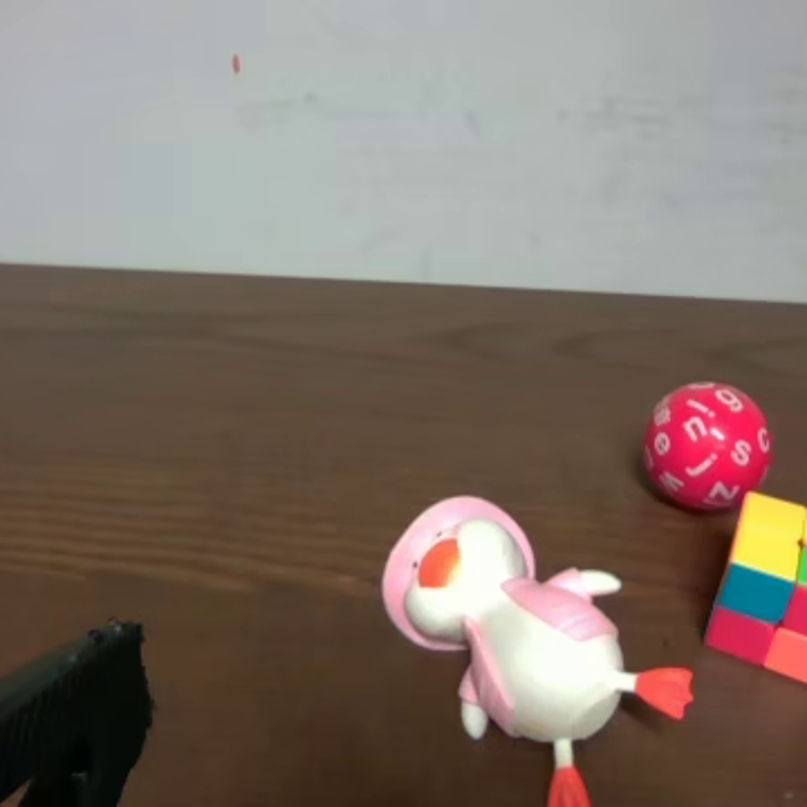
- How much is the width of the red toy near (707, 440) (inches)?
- 2.3 inches
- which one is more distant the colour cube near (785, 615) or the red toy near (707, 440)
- the red toy
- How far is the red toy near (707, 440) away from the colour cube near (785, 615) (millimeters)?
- 93 millimeters
